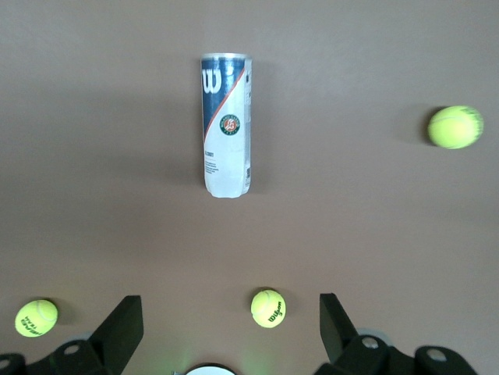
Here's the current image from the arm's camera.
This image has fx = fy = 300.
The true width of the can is 7.0 centimetres.
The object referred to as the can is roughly 20.7 centimetres long.
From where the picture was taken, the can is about 43.5 centimetres away.
